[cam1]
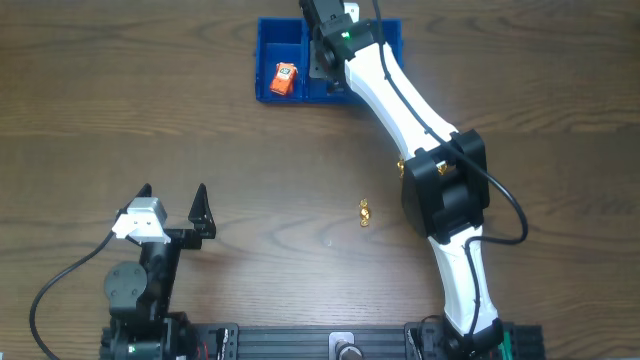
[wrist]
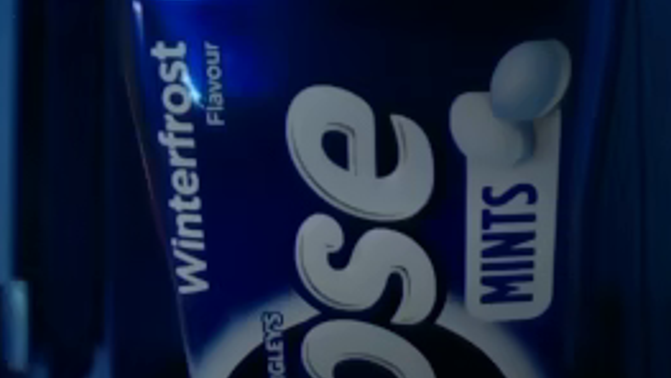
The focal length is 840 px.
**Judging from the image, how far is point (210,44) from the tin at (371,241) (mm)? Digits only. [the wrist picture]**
20

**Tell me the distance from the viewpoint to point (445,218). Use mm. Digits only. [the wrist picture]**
66

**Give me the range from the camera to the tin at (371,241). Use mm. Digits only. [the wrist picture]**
67

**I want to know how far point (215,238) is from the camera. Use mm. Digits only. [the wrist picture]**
69

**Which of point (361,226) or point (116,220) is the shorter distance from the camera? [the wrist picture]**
point (361,226)

